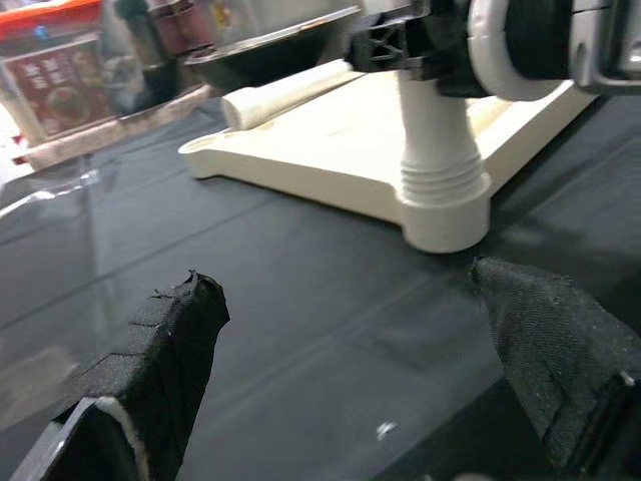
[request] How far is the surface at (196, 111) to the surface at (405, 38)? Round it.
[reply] Estimated: 72cm.
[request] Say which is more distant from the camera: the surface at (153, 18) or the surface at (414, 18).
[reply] It's the surface at (153, 18).
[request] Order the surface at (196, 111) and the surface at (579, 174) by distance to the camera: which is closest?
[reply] The surface at (579, 174) sits closer.
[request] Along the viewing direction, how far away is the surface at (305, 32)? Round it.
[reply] Close to 82cm.
